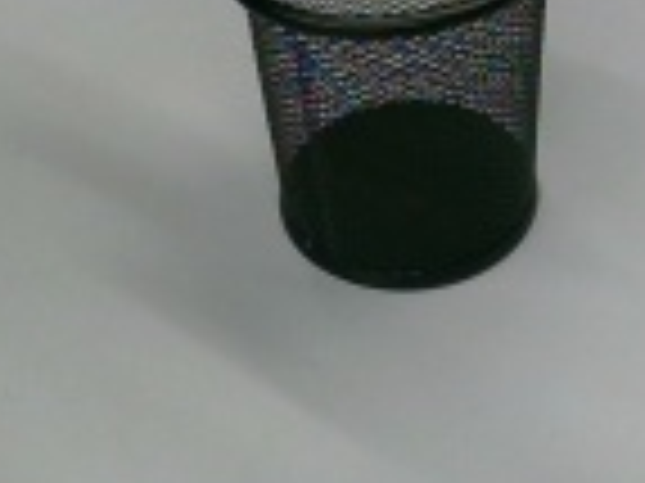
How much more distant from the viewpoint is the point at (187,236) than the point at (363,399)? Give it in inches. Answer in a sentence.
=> The additional distance from the camera to the point at (187,236), beyond the point at (363,399), is 2 in.
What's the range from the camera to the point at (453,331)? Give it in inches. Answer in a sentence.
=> The depth at the point at (453,331) is 11 in.
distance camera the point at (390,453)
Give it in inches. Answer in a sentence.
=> The depth of the point at (390,453) is 10 in.
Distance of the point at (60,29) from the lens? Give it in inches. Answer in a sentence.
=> From where the picture was taken, the point at (60,29) is about 16 in away.
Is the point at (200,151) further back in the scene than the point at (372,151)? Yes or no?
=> yes
